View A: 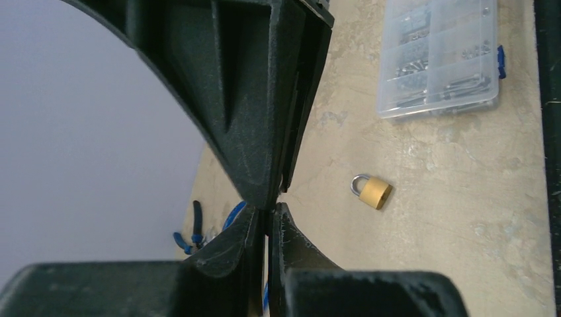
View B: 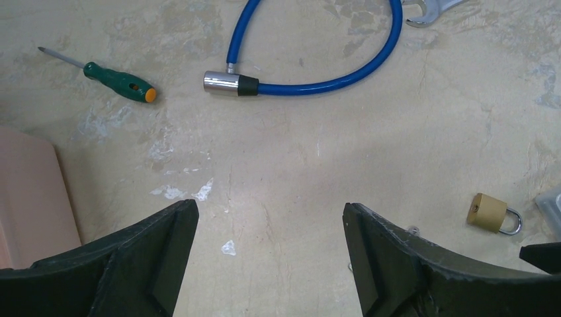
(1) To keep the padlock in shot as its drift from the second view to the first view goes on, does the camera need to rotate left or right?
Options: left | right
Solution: left
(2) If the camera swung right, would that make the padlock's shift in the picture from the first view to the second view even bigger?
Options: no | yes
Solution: no
